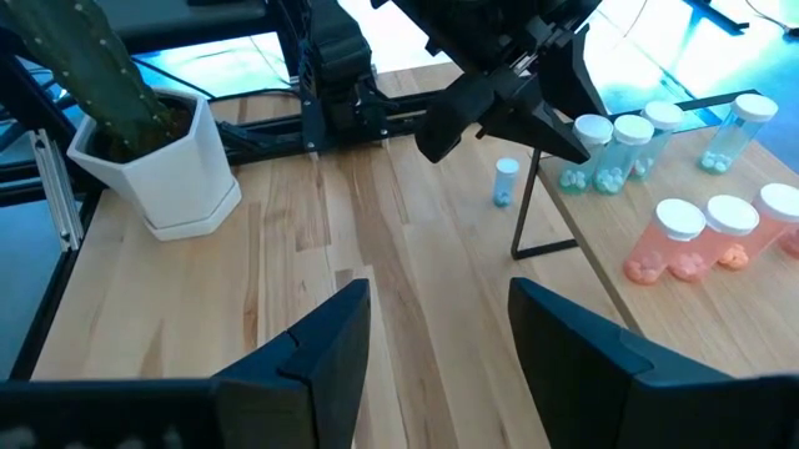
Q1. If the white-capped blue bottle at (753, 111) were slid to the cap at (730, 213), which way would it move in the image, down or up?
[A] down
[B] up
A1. [A] down

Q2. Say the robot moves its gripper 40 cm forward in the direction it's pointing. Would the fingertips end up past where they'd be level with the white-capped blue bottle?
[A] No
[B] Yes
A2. [B] Yes

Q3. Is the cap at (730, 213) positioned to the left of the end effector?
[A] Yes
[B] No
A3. [B] No

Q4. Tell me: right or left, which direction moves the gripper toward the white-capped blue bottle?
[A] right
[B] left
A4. [A] right

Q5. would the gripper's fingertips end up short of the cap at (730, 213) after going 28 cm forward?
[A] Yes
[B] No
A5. [B] No

